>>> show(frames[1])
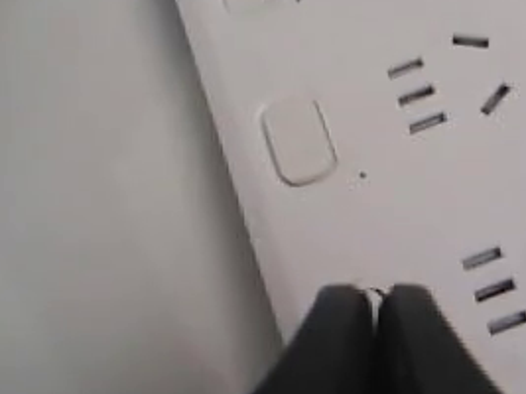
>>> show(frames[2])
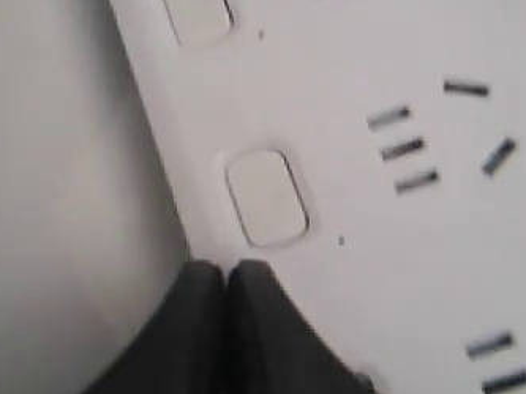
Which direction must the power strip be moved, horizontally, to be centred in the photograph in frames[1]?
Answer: left
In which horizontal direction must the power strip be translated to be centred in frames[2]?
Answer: left
